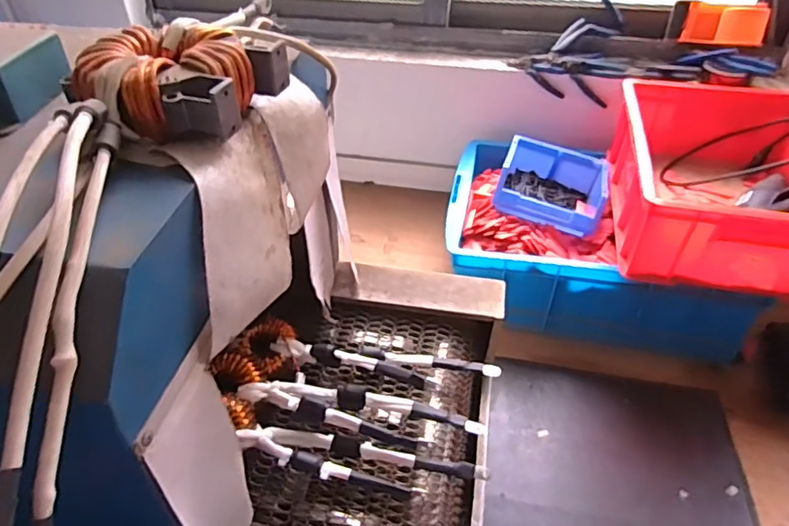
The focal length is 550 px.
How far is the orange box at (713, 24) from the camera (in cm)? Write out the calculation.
Edge pixels: (667, 25), (769, 27)
Real span ≈ 18.7 cm
Span in the image = √((769 - 667)² + (27 - 25)²) = 102 px
Depth = focal length · real span / span in the image = 550 · 18.7 / 102 = 100.8 cm
